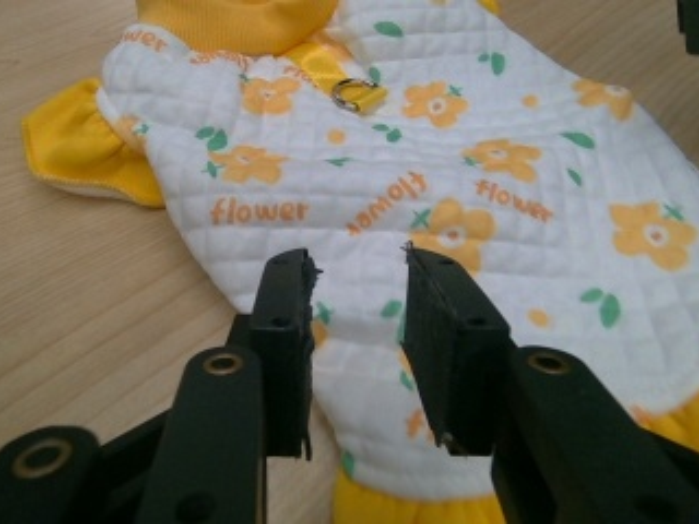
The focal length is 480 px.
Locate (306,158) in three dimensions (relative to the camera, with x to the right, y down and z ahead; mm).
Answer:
(-15, -37, 168)

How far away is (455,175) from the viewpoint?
17.1cm

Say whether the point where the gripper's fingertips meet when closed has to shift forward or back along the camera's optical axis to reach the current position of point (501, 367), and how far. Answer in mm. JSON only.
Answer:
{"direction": "back", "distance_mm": 38}

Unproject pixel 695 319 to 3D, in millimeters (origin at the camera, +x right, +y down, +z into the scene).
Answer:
(110, 19, 160)

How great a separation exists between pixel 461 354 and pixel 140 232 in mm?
141

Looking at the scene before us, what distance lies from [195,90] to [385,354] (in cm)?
12.7

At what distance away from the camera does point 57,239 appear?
0.169 m

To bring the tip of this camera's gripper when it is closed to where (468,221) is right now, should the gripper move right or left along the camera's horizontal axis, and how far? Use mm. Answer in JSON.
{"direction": "right", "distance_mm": 40}

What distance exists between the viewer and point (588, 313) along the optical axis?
0.163 meters

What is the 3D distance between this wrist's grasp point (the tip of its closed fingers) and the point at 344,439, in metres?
0.047

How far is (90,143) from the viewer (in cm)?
17.0

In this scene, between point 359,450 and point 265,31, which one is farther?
point 265,31

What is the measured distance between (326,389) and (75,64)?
8.00 inches

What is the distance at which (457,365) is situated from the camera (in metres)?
0.077

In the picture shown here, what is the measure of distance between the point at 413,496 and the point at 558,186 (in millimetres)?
122

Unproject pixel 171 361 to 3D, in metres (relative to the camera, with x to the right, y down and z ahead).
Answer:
(-0.058, 0.032, 0.150)

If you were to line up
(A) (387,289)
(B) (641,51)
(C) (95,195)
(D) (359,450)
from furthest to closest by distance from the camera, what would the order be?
(B) (641,51)
(C) (95,195)
(A) (387,289)
(D) (359,450)

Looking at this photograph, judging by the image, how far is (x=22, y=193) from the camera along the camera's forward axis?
0.585ft

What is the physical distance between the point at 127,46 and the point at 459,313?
174 millimetres

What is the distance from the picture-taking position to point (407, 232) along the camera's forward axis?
6.49 inches

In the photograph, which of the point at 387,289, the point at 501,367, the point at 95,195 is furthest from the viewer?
the point at 95,195

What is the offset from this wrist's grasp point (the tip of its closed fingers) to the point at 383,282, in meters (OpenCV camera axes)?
(0.011, -0.001, 0.042)

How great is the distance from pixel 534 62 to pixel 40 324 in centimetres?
23.6

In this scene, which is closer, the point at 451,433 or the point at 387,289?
the point at 451,433

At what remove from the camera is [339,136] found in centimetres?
18.3

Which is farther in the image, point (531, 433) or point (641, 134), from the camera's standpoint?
point (641, 134)

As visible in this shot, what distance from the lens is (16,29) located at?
23.2 cm
